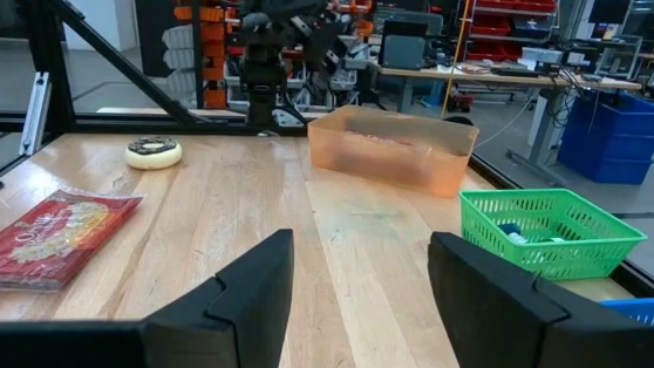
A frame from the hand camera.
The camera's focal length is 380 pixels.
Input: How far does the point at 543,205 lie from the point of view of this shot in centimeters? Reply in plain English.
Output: It's roughly 47.3 cm from the lens.
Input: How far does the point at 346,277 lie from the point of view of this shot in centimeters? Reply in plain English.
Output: It's roughly 38.3 cm from the lens.
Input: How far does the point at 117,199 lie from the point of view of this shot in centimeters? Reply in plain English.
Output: It's roughly 46.5 cm from the lens.
